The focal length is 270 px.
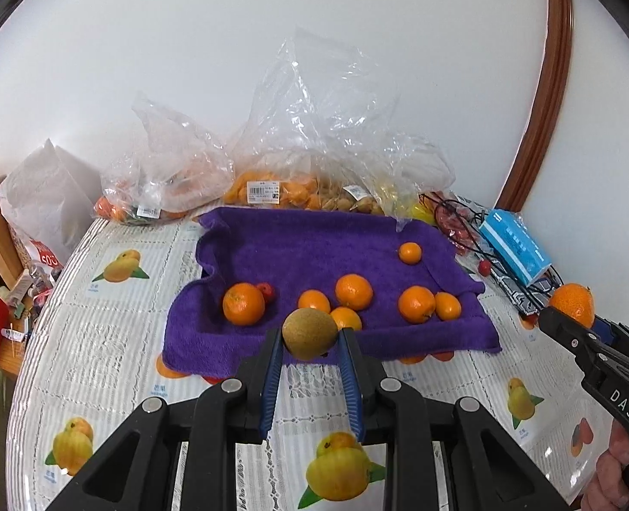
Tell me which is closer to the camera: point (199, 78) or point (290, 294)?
point (290, 294)

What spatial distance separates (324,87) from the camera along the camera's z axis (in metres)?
0.308

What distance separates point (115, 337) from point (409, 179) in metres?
0.370

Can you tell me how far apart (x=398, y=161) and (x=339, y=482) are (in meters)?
0.310

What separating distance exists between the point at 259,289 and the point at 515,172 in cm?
72.8

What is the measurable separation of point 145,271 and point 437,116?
603 mm

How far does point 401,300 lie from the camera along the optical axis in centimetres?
28.4

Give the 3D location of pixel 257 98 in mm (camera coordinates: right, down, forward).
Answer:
(-71, -202, 291)

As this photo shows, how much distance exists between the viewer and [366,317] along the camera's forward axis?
28.8 cm

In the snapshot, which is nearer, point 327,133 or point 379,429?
point 379,429

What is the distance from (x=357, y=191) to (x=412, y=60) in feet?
0.990

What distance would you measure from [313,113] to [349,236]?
20.1 cm

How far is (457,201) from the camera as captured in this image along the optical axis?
49.1 centimetres

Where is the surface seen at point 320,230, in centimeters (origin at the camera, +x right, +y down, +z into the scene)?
(0.9, -3.7, 38.8)

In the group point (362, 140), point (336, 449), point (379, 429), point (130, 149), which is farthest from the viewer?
point (130, 149)

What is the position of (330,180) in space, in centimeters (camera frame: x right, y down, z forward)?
(2.7, -12.5, 42.5)

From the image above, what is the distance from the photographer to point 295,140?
0.255 m

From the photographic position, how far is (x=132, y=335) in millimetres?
220

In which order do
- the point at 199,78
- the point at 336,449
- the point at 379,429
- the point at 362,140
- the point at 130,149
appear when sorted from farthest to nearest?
the point at 130,149, the point at 199,78, the point at 362,140, the point at 336,449, the point at 379,429

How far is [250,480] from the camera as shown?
5.68 inches

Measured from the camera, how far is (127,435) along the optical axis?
45 mm

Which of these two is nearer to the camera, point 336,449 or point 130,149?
point 336,449

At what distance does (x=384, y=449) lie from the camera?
0.179 meters
